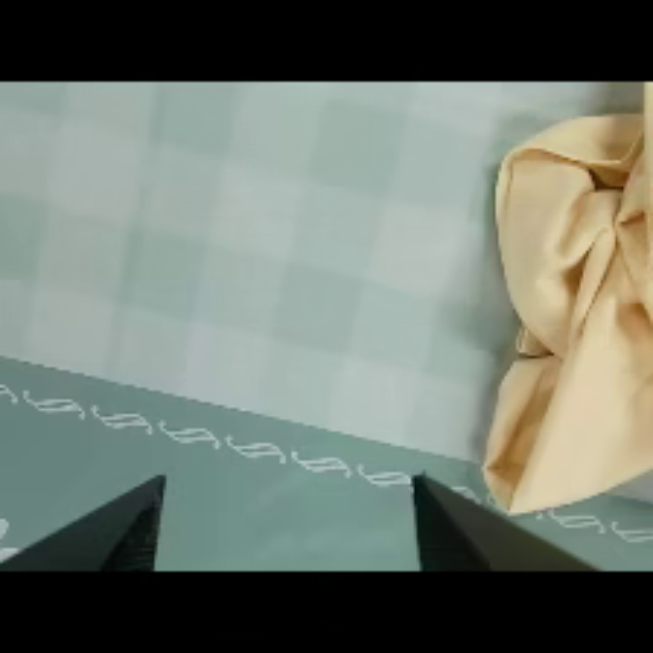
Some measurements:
<question>Find the distance between pixel (278, 339) and the camera. Round it. Reply in plain English.</question>
<answer>The camera is 34 cm from pixel (278, 339).</answer>
<question>What's the range from the camera to pixel (319, 421)? Round it. Reply in plain English.</question>
<answer>The depth is 35 cm.</answer>
<question>What's the depth to pixel (298, 348)? Round it. Reply in plain English.</question>
<answer>It's roughly 34 cm from the lens.</answer>
<question>Tell me the distance from the camera to pixel (167, 397). Round it. Reply in plain English.</question>
<answer>I'd estimate 35 cm.</answer>
<question>Please report the distance between the lens and pixel (470, 275). Round it. Reply in plain English.</question>
<answer>Around 34 cm.</answer>
<question>Pixel (327, 526) is how far from the camera? Round it. Reply in plain English.</question>
<answer>Pixel (327, 526) sits about 35 cm away.</answer>
<question>From the camera, how far is pixel (202, 129)? Round it. Reply in plain English.</question>
<answer>Roughly 32 cm from the viewpoint.</answer>
<question>need distance pixel (470, 275) to pixel (278, 339)
Round it. Reply in plain English.</question>
<answer>Around 10 cm, point to point.</answer>
